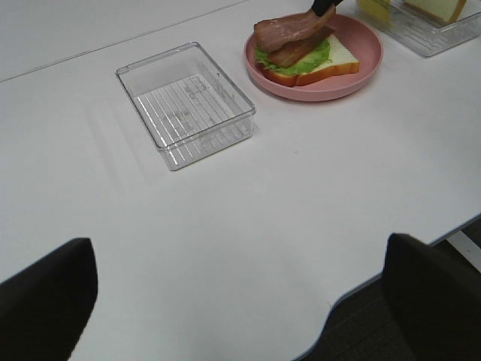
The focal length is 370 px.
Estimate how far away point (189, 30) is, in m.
0.691
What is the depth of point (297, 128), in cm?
50.5
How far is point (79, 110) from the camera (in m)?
0.565
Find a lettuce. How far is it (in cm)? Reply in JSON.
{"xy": [319, 54], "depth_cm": 55.8}
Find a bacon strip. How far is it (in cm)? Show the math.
Pixel: (273, 33)
Edges: (255, 39), (325, 23)
Size in the image = √((325 − 255)² + (39 − 23)²) = 72 px
Actual size ≈ 10.5 cm
Distance = focal length × actual size ÷ size in the image = 370 × 10.5 ÷ 72 = 54.0 cm
